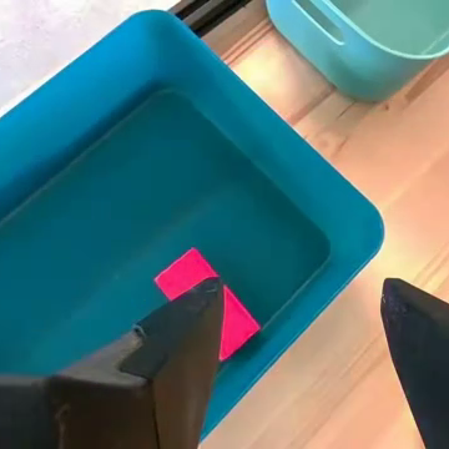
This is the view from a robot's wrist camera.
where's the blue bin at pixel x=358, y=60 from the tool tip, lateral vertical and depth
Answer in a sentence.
For the jaws to reach the blue bin at pixel x=358, y=60, they need to travel 0.040 m right, 0.067 m up and 0.163 m forward.
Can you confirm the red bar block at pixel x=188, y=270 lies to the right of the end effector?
no
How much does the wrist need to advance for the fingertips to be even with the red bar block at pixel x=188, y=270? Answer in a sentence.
The gripper's remaining advance to be level with the red bar block at pixel x=188, y=270 is 0.115 m.
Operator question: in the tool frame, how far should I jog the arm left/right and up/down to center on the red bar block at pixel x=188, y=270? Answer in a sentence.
To center the red bar block at pixel x=188, y=270 on the tool axis, the gripper moves 0.059 m left and 0.047 m down.
